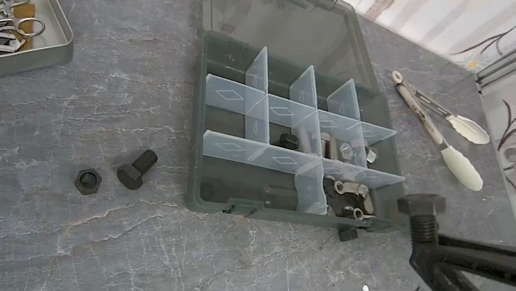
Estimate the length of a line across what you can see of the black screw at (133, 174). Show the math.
Actual size ≈ 4.2 cm
Edges: (121, 182), (157, 160)
Size in the image = √((157 - 121)² + (182 - 160)²) = 42 px
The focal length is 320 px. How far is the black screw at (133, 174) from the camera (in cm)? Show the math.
Depth = focal length · actual size / size in the image = 320 · 4.2 / 42 = 32.0 cm
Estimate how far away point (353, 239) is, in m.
0.409
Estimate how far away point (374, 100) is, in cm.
49.8
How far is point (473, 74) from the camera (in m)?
0.820
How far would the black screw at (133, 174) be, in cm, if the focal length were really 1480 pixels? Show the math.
Depth = focal length · actual size / size in the image = 1480 · 4.2 / 42 = 148.0 cm
